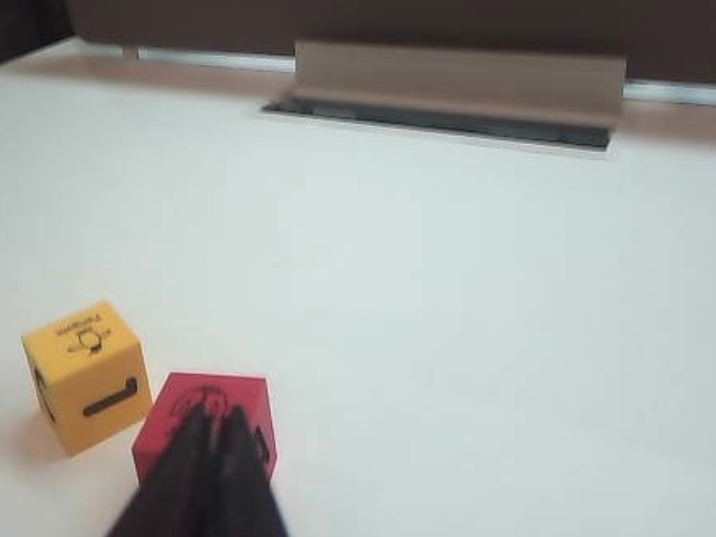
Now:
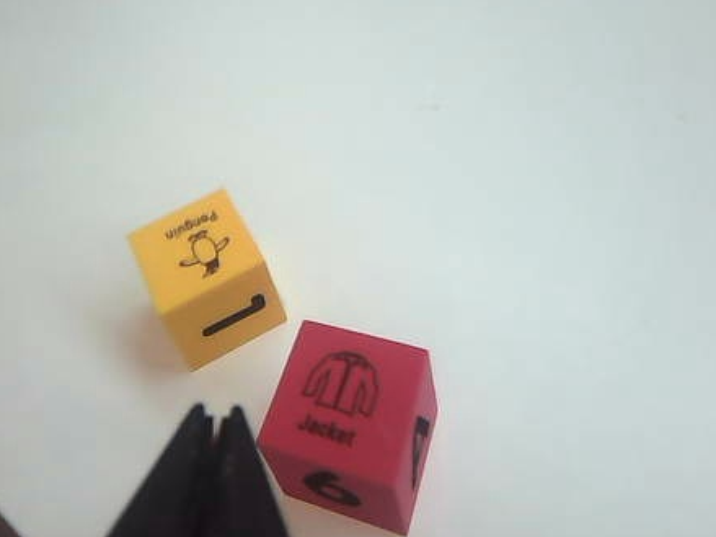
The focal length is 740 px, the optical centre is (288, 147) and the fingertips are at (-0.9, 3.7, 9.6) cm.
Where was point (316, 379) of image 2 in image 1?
[180, 405]
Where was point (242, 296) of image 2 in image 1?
[119, 375]
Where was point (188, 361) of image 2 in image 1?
[66, 450]
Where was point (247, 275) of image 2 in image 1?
[125, 353]
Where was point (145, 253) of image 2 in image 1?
[37, 346]
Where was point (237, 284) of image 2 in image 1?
[116, 360]
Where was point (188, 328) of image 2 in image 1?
[71, 407]
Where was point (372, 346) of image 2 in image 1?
[223, 381]
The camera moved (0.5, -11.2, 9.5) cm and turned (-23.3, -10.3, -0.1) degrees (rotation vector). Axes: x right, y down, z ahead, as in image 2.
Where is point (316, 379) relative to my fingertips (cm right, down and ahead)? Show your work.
In image 1: (180, 405)
Lens distortion: small
Without the rotation = (180, 405) rotated by (23.3, 10.3, 0.1) degrees = (318, 93)
Shift in y = 93 - 379 = -286 px
Pixels from centre = 93 - 147 = -54 px
Depth = (focal length * move down - pixels from centre * move ahead) / shift = (740 * (-11.2) - (-54) * 9.5) / (-286) = (-8288 - (-513)) / (-286) = -7775 / (-286) = 27.2 cm
Right of the camera = (x - centre x) * depth / focal length = (316 - 288) * 27.2 / 740 = 1.0 cm
Down from the camera = (y - centre y) * depth / focal length = (379 - 147) * 27.2 / 740 = 8.5 cm
Offset = (right, down, depth) - fingertips = (1.0, 8.5, 27.2) - (-0.9, 3.7, 9.6) = (1.9, 4.8, 17.6) cm
Between the fingers? no
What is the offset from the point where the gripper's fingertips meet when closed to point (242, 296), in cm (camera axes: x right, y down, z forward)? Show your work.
In image 1: (119, 375)
Lens distortion: small
Without the rotation = (119, 375) rotated by (23.3, 10.3, 0.1) degrees = (260, 64)
Shift in y = 64 - 296 = -232 px
Pixels from centre = 64 - 147 = -83 px
Depth = (focal length * move down - pixels from centre * move ahead) / shift = (740 * (-11.2) - (-83) * 9.5) / (-232) = (-8288 - (-788.5)) / (-232) = -7499.5 / (-232) = 32.3 cm
Right of the camera = (x - centre x) * depth / focal length = (242 - 288) * 32.3 / 740 = -2.0 cm
Down from the camera = (y - centre y) * depth / focal length = (296 - 147) * 32.3 / 740 = 6.5 cm
Offset = (right, down, depth) - fingertips = (-2.0, 6.5, 32.3) - (-0.9, 3.7, 9.6) = (-1.1, 2.8, 22.7) cm
Between the fingers? no
